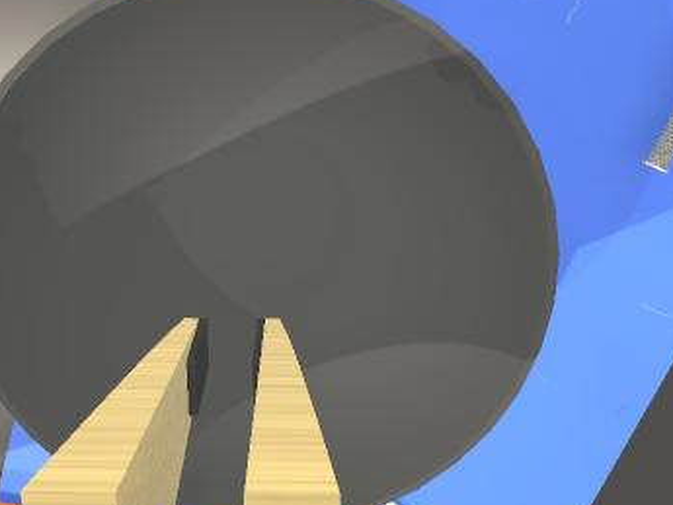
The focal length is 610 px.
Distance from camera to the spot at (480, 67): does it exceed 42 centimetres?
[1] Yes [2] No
[2] No
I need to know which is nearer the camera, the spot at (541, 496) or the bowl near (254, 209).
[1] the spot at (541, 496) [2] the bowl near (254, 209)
[2] the bowl near (254, 209)
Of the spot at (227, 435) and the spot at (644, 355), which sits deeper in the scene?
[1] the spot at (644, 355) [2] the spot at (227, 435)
[1] the spot at (644, 355)
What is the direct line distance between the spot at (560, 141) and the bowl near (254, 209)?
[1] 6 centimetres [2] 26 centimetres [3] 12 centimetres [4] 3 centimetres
[3] 12 centimetres
